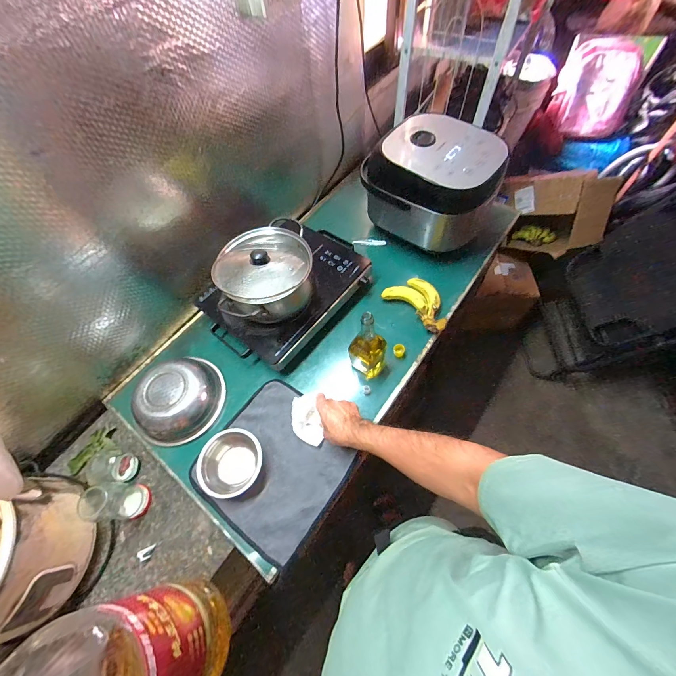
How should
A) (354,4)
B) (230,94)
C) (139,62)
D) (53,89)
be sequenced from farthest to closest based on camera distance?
(354,4)
(230,94)
(139,62)
(53,89)

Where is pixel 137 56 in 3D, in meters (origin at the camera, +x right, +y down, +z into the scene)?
(-0.339, -0.476, 0.519)

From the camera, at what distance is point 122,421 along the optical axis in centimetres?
75.2

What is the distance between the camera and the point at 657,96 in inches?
63.05

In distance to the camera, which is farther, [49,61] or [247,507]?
[247,507]

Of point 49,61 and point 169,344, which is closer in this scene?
point 49,61

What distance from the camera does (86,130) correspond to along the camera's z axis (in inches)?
20.44

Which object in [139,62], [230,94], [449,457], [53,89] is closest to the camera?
[449,457]

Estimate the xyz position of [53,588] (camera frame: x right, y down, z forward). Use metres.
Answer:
(-0.497, 0.438, 0.536)

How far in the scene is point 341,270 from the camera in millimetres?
849

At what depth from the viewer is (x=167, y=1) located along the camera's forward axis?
51.7 centimetres

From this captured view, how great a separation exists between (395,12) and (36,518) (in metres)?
1.641

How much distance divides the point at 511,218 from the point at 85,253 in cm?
112.4

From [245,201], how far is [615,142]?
2.174 meters

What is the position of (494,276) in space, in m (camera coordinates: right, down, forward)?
(0.793, -0.312, 1.554)

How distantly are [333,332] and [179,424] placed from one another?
17.08 inches

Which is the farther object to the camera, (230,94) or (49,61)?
(230,94)

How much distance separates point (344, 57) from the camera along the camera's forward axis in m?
0.911

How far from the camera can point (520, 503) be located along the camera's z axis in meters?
0.293

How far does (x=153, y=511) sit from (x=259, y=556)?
260 mm

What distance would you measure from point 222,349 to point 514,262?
4.612 ft

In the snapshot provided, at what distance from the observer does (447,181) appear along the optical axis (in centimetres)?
73.0

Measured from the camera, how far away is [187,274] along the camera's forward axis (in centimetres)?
82.0
